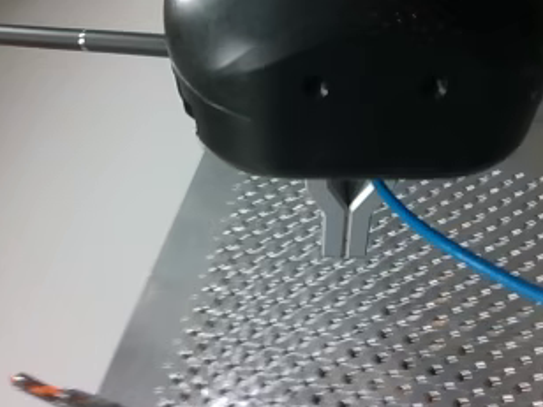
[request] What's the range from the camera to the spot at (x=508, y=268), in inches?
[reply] The camera is 16.5in from the spot at (x=508, y=268).
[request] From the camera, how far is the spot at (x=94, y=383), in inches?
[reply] It's 17.7in away.
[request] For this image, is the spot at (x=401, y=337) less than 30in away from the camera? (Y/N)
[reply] Y.
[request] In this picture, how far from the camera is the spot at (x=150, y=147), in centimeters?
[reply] It's roughly 59.7cm from the lens.
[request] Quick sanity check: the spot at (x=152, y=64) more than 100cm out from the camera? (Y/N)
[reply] N.
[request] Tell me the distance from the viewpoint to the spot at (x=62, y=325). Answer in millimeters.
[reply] The depth is 486mm.
